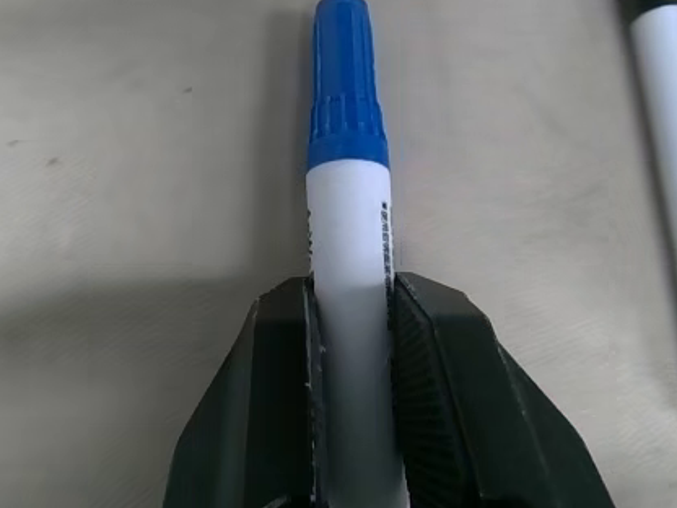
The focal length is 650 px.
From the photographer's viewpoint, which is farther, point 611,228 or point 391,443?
point 611,228

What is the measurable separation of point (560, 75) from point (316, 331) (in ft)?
0.243

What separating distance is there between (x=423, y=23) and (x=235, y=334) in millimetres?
67

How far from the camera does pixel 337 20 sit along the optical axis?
10.4cm

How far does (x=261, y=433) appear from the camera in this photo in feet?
0.207

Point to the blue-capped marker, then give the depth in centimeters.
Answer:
(349, 175), 9.4 centimeters

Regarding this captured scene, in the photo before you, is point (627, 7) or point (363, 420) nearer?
point (363, 420)

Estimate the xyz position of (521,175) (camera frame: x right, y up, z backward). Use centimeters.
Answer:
(3.2, 1.4, -11.6)

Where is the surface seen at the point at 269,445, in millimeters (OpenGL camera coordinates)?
(-7, -19, -62)

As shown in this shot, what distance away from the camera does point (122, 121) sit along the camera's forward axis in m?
0.107

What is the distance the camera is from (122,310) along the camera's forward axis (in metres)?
0.099

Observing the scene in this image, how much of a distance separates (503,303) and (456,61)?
45 millimetres

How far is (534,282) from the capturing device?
11.2 centimetres

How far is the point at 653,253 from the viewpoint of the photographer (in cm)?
11.7

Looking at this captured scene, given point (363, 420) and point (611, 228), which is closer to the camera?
point (363, 420)

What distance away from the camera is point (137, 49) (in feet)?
0.364

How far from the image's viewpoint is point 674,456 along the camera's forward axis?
110mm
